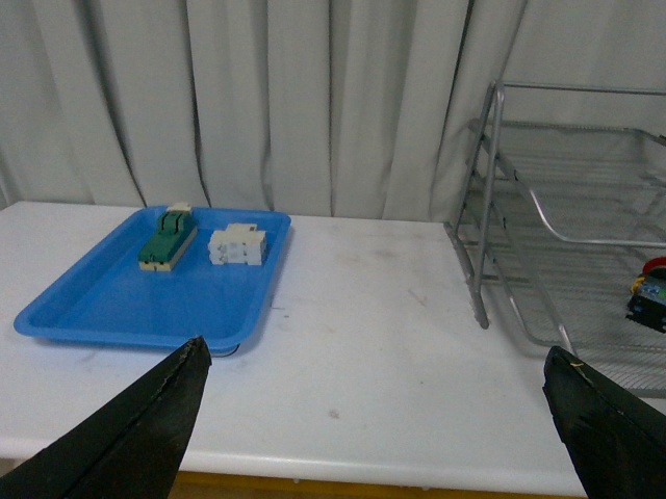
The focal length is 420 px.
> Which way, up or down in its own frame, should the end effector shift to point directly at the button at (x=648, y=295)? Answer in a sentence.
Move the gripper down.
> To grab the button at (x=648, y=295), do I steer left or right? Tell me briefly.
Should be right.
